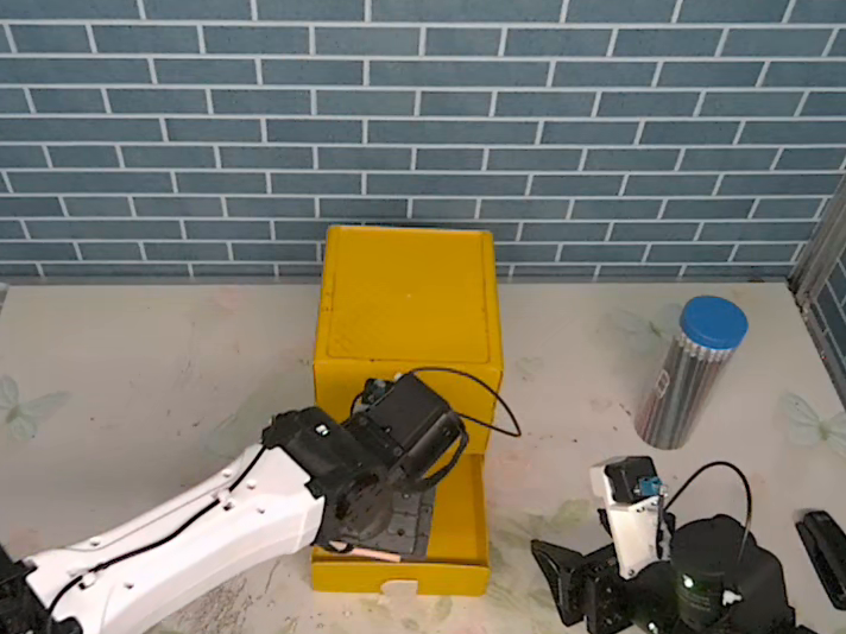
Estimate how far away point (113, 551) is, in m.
0.488
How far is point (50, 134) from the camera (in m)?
1.090
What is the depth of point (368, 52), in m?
1.004
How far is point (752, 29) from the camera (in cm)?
98.4
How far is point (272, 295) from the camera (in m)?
1.253
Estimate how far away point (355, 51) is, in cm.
100.2
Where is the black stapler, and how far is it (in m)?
(844, 575), 0.925 m
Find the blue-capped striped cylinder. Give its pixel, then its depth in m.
(681, 390), 0.982 m
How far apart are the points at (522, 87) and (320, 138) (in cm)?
25.3
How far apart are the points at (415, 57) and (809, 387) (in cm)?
66.2
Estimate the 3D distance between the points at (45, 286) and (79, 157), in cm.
23.5
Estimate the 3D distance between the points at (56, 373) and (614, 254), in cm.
78.2
